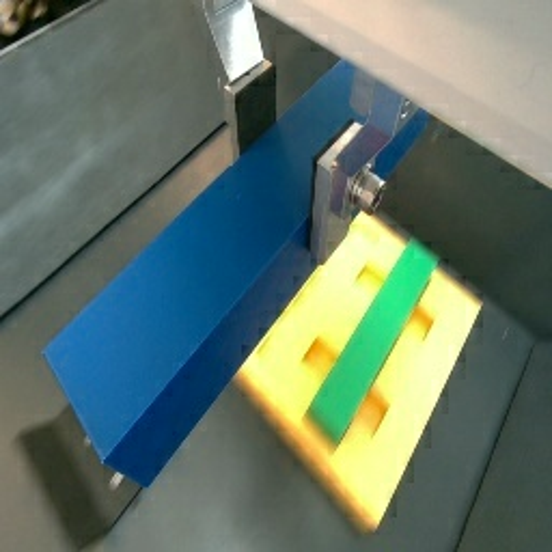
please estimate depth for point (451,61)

6.3 cm.

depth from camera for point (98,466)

36.8 cm.

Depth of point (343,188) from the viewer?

11.4 cm.

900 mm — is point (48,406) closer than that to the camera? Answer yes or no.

Yes.

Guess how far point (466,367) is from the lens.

42.3 cm.

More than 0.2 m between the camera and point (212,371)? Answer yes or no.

No.

